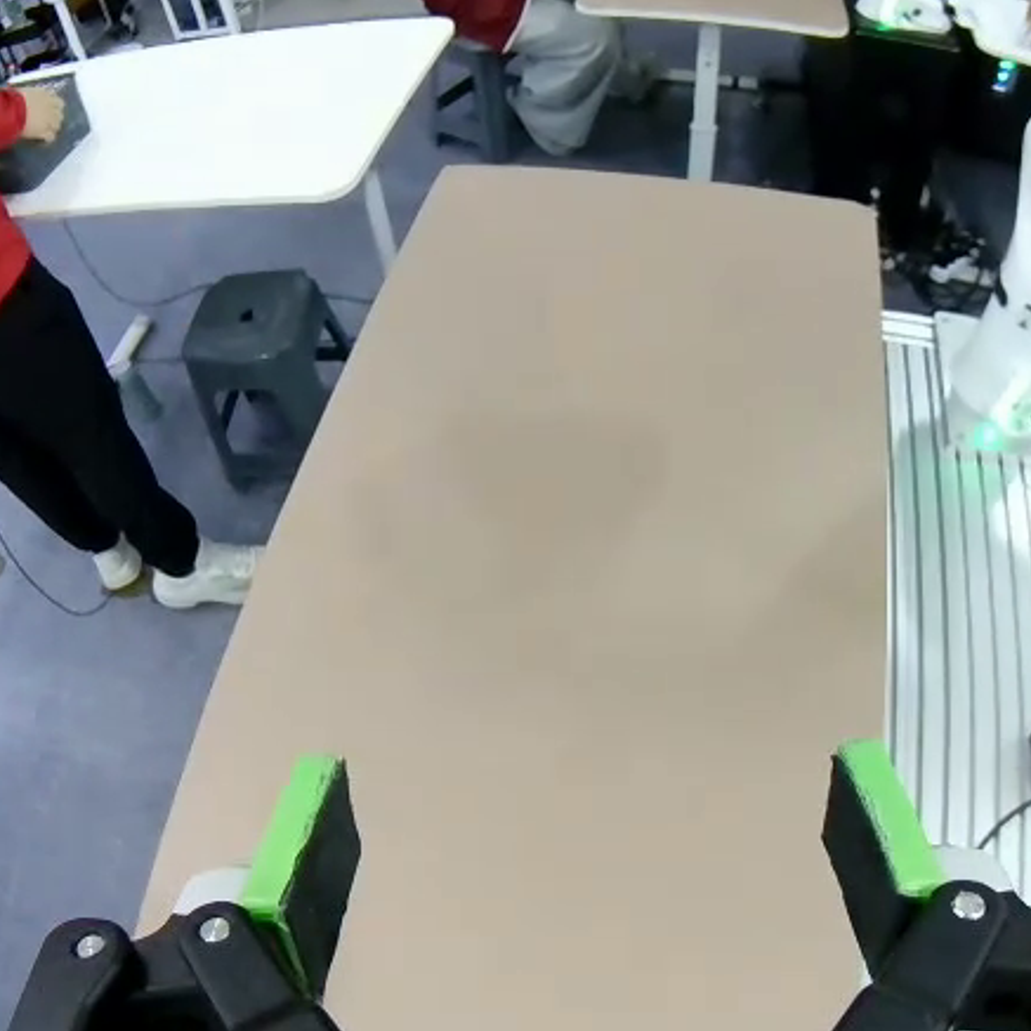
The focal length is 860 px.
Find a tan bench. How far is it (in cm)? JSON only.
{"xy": [616, 498], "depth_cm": 82.7}
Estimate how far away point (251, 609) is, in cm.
77.6
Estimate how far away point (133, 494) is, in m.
1.418
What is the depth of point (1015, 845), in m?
0.763
